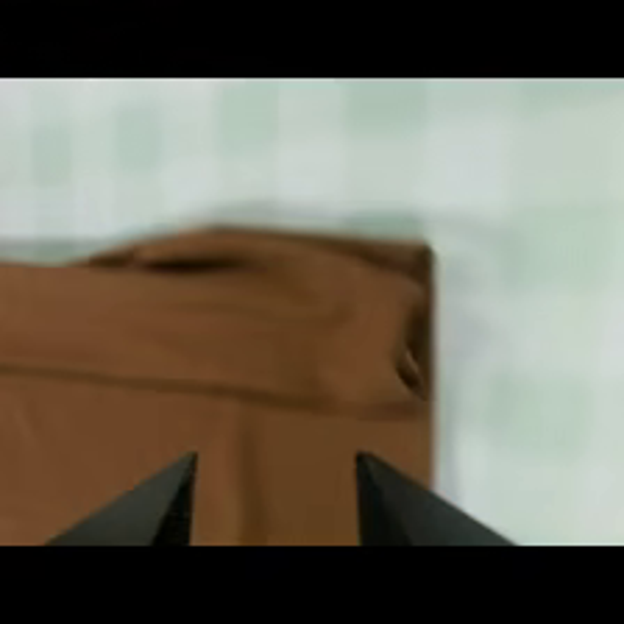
Q1. Which is closer to the camera if you compare the point at [447, 488] and the point at [79, 491]?
A1. The closer one is the point at [447, 488].

Q2. Checking: how far is the point at [408, 357] from my camera right now?
A2. The camera is 30.3 cm from the point at [408, 357].

Q3. At what distance from the camera does the point at [279, 307] appear?
A3. About 32.7 cm.

Q4. Quick one: depth of the point at [338, 383]?
A4. 31.9 cm from the camera.

Q5. Tell me how far into the scene the point at [472, 399] sits, measured from the camera.
A5. Maybe 29.2 cm.

Q6. Is the camera more than 70 cm away from the point at [391, 199]?
A6. no

Q7. Give the 3D distance separating the point at [279, 307] and the point at [408, 357].
A7. The distance is about 7.0 cm.

